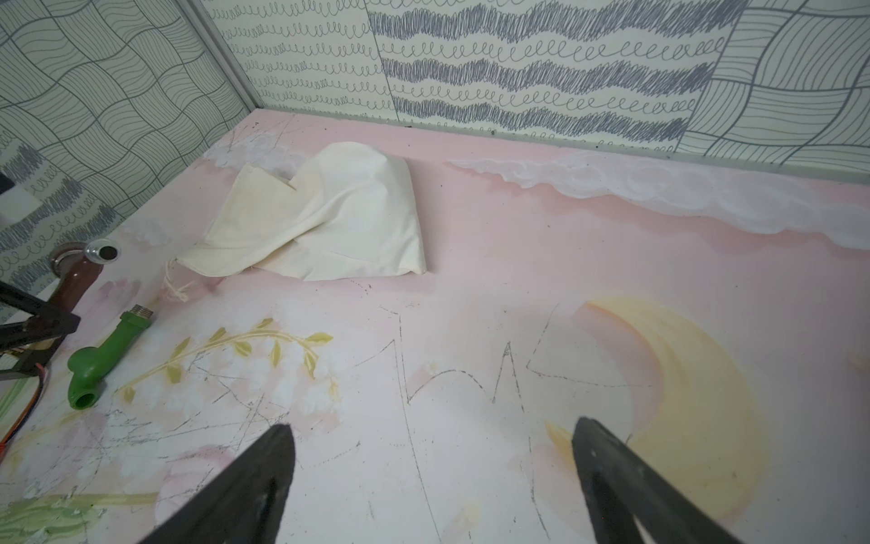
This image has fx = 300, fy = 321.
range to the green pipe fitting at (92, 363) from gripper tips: 44 cm
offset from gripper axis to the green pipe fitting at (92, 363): left 37 cm, down 15 cm
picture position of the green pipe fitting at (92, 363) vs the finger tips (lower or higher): higher
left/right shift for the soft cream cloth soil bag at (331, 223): left 12 cm
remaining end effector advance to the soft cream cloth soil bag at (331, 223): 26 cm
